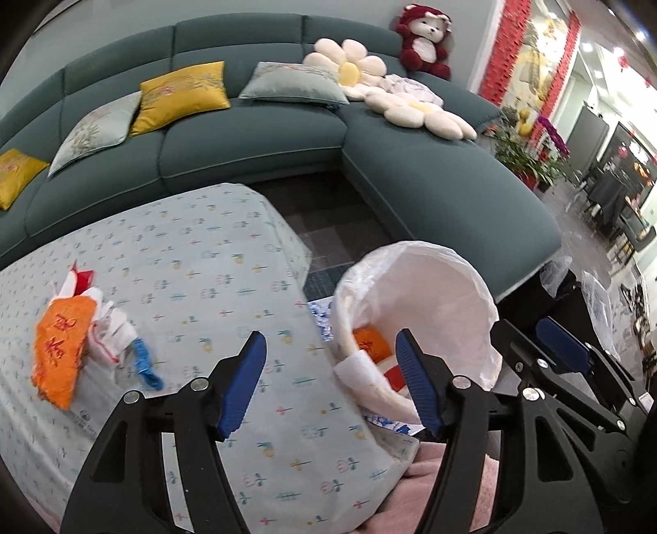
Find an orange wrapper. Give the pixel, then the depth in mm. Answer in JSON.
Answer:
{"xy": [372, 343], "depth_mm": 479}

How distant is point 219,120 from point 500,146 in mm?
1755

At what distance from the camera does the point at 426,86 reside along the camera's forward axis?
3.873 feet

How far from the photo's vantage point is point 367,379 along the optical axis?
238 mm

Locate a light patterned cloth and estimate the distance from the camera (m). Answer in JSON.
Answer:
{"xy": [197, 288], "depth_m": 0.307}

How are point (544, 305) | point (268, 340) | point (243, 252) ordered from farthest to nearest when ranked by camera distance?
point (544, 305), point (243, 252), point (268, 340)

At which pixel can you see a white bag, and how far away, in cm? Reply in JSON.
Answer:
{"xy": [452, 279], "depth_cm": 38.2}

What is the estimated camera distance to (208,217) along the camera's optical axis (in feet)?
1.282

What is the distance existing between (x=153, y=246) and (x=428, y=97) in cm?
148.6

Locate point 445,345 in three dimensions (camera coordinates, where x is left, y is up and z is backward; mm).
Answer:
(-213, -143, -415)

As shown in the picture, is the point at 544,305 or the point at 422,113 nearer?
the point at 544,305

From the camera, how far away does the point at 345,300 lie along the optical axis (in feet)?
0.965

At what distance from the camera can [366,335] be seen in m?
0.480

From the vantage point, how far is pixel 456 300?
389 mm

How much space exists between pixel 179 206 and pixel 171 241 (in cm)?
9.2

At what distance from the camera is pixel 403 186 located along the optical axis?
0.669 meters

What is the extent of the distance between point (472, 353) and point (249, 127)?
89.8cm

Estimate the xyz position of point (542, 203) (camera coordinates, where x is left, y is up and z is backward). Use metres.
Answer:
(-0.912, 0.275, -0.774)

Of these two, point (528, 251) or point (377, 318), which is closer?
point (377, 318)

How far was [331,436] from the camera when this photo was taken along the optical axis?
22.1 cm
